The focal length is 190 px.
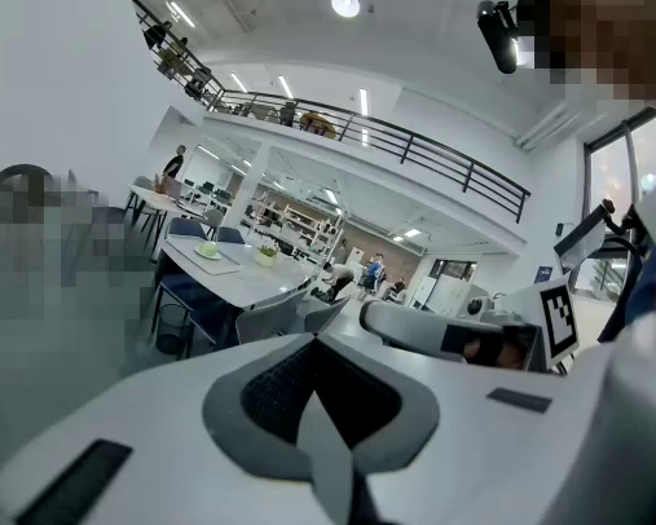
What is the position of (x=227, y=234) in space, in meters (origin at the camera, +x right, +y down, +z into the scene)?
(-0.860, -0.226, 1.528)

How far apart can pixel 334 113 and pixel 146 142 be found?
3637 millimetres

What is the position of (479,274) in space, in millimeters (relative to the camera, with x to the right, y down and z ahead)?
(3358, 344, 3844)

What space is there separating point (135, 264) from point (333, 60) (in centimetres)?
530.3

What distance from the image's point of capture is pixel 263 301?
852mm

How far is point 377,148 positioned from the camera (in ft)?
10.576

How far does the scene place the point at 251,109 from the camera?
12.516 feet

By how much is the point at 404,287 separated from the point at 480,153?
4.615 meters

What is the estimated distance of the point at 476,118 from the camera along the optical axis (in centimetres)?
297.6

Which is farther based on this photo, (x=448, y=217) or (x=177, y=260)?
(x=448, y=217)

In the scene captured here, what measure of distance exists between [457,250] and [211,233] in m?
5.940

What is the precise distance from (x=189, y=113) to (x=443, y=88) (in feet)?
18.911

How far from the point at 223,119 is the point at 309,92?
3363mm

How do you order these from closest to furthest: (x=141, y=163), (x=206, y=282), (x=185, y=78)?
(x=206, y=282), (x=141, y=163), (x=185, y=78)

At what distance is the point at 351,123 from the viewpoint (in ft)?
10.938

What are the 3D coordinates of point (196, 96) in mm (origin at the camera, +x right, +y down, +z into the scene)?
(-3323, -4183, 3267)

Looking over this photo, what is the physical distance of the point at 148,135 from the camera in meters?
1.884

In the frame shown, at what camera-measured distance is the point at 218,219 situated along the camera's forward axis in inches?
92.58

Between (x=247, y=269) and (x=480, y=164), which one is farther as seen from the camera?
(x=480, y=164)

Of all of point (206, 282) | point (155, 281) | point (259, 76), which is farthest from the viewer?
point (259, 76)

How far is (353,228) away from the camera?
6.756 m

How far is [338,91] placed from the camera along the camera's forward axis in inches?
181.90
